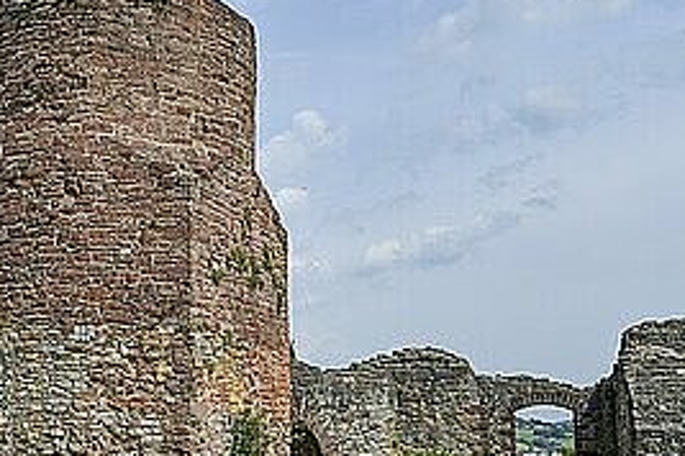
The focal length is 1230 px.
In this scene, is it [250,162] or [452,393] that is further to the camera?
[452,393]

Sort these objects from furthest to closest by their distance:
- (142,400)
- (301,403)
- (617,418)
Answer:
(617,418) > (301,403) > (142,400)

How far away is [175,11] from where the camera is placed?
18971 mm

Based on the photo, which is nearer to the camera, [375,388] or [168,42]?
[168,42]

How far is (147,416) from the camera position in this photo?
17650 millimetres

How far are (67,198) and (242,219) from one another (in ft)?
9.64

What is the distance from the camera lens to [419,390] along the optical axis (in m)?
25.9

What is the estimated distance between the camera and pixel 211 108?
752 inches

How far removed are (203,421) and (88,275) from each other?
2740 millimetres

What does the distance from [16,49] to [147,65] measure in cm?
203

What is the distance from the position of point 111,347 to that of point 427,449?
928 cm

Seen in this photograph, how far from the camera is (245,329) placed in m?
19.1

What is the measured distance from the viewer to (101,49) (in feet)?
60.0

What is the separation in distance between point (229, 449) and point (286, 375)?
2238mm

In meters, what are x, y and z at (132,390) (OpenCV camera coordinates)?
(-3.07, 2.38, 17.69)

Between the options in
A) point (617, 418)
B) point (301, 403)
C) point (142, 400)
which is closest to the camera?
point (142, 400)

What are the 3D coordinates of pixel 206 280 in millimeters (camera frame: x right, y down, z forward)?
(-2046, 790, 18314)

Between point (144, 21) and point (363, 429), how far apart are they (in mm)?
8501

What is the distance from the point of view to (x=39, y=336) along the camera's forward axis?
17678 millimetres

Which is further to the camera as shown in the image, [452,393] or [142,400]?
[452,393]

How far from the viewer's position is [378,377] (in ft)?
75.2

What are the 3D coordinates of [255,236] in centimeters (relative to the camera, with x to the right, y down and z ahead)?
(-142, 15, 1982)

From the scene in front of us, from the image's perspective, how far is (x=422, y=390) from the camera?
26.0 metres
